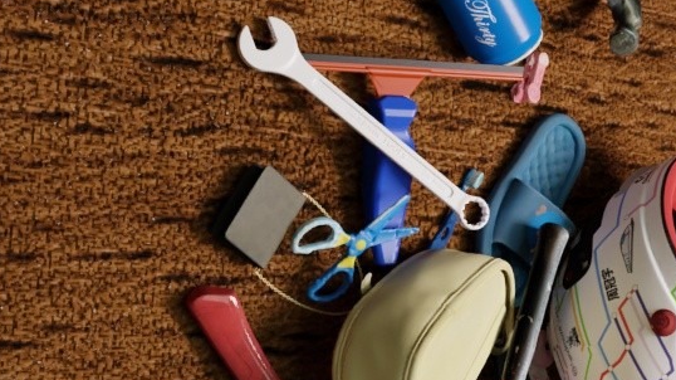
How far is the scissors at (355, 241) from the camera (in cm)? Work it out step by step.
Edge pixels: (292, 238), (406, 208)
Actual span parallel to the image plane: about 10.3 cm
Span in pixels = sqrt((406 - 292)^2 + (238 - 208)^2) = 118 px
Focal length: about 1150 px
Distance from the camera = focal length * actual span / span in pixels = 1150 * 10.3 / 118 = 100.4 cm
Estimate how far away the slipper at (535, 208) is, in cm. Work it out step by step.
Edge pixels: (571, 117), (480, 253)
Actual span parallel to the image plane: about 16.6 cm
Span in pixels = sqrt((571 - 480)^2 + (253 - 117)^2) = 164 px
Distance from the camera = focal length * actual span / span in pixels = 1150 * 16.6 / 164 = 116.4 cm
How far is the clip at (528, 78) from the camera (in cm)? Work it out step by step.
Edge pixels: (537, 50), (524, 103)
Actual span parallel to the image plane: about 5.5 cm
Span in pixels = sqrt((537 - 524)^2 + (103 - 50)^2) = 55 px
Distance from the camera = focal length * actual span / span in pixels = 1150 * 5.5 / 55 = 115.0 cm
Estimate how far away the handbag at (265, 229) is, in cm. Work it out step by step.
Edge pixels: (226, 199), (344, 312)
Actual span parallel to the image plane: about 14.2 cm
Span in pixels = sqrt((344 - 226)^2 + (312 - 199)^2) = 163 px
Distance from the camera = focal length * actual span / span in pixels = 1150 * 14.2 / 163 = 100.2 cm
